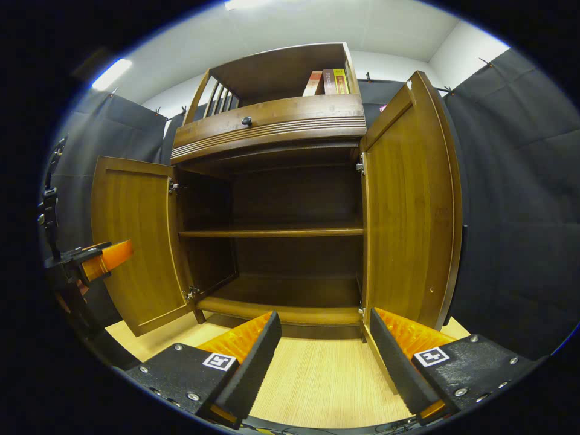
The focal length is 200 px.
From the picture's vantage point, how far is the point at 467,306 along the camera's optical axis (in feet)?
1.39

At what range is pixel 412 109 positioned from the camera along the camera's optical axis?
9.3cm

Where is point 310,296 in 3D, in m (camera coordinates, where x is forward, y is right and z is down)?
(0.406, 0.043, 0.204)

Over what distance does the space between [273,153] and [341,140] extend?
4.45 inches

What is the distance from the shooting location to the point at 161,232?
30.9cm

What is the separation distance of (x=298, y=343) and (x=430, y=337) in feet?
1.00

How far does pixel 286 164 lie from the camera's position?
0.44 m

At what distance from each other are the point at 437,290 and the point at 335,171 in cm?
44.8

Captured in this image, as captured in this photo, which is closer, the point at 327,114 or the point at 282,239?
the point at 327,114

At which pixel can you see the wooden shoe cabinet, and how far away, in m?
(270, 124), 0.277 m

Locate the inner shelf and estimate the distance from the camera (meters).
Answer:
[270, 232], 0.292 meters

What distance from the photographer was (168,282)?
1.018 ft

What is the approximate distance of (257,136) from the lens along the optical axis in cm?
28.3

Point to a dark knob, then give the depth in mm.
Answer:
(246,121), 274 mm

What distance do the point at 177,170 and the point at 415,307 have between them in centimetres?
45.0

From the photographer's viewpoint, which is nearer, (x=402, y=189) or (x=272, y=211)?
(x=402, y=189)

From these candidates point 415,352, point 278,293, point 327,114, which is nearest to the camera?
point 415,352

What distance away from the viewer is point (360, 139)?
0.26 meters

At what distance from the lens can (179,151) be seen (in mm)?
327

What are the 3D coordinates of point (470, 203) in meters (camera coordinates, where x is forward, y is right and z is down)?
(0.465, 0.641, -0.066)
